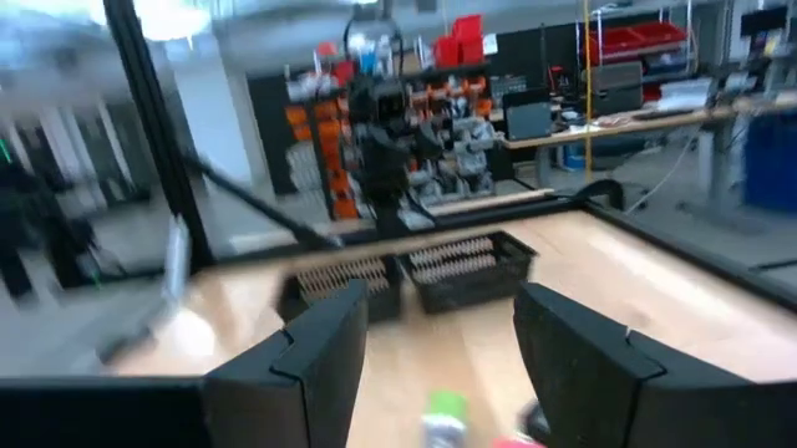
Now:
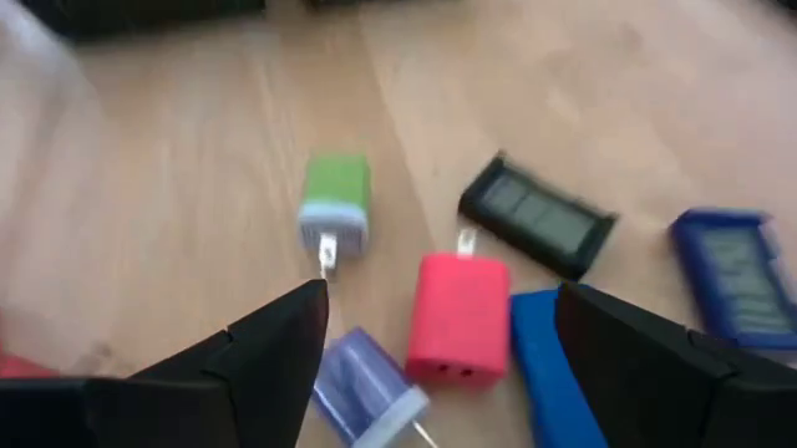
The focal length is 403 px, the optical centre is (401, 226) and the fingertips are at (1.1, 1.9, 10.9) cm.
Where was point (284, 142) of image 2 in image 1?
[413, 388]
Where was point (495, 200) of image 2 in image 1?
[538, 420]
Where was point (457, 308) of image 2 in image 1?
out of view
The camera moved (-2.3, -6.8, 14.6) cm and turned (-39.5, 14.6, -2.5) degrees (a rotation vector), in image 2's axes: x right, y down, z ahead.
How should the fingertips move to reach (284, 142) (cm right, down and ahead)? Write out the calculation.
Match in image 1: (413, 388)
Lens distortion: too large to triangulate
Depth by eye ≈ 20.8 cm
Right of the camera = (x - centre x) × depth / focal length = (284 - 401) × 20.8 / 403 = -6.0 cm
Down from the camera = (y - centre y) × depth / focal length = (142 - 226) × 20.8 / 403 = -4.3 cm
Offset = (right, down, depth) - fingertips = (-6.0, -4.3, 20.8) - (1.1, 1.9, 10.9) = (-7.1, -6.2, 9.9) cm
Between the fingers? no
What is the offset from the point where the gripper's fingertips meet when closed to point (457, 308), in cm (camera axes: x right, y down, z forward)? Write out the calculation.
Match in image 1: out of view, so can't triangulate
Depth by eye ≈ 12.7 cm
Right of the camera = (x - centre x) × depth / focal length = (457 - 401) × 12.7 / 403 = 1.8 cm
Down from the camera = (y - centre y) × depth / focal length = (308 - 226) × 12.7 / 403 = 2.6 cm
Offset = (right, down, depth) - fingertips = (1.8, 2.6, 12.7) - (1.1, 1.9, 10.9) = (0.7, 0.7, 1.8) cm
Between the fingers? maybe
